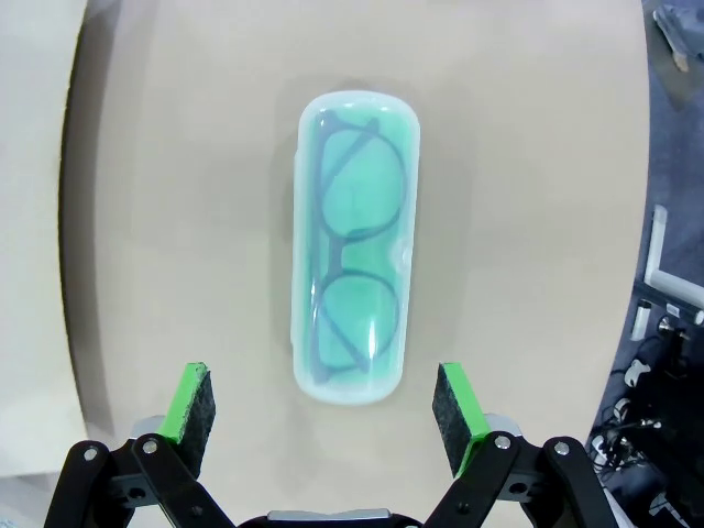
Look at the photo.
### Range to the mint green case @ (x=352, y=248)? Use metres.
0.199

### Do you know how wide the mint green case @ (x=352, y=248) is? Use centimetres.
6.5

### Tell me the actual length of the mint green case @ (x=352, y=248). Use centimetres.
17.5

